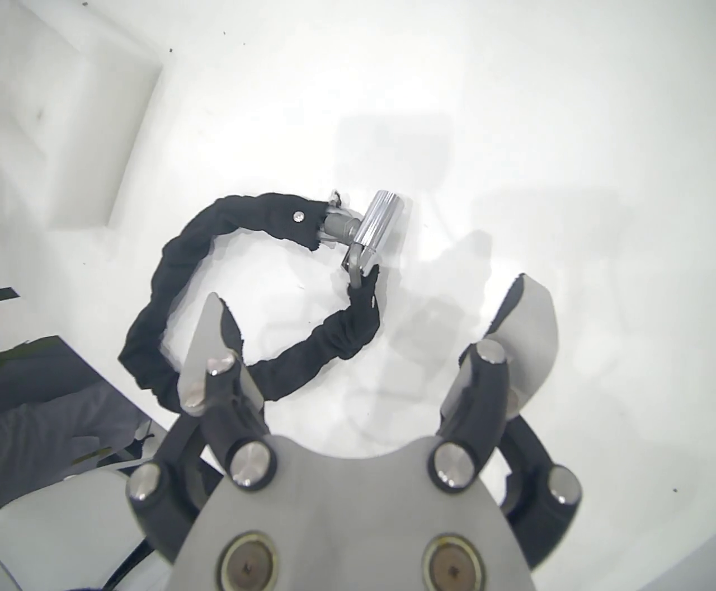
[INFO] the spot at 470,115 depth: 0.142 metres.
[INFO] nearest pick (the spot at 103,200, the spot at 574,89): The spot at 574,89.
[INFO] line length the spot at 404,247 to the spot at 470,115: 0.080 metres.
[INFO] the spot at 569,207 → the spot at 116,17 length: 0.371 metres.
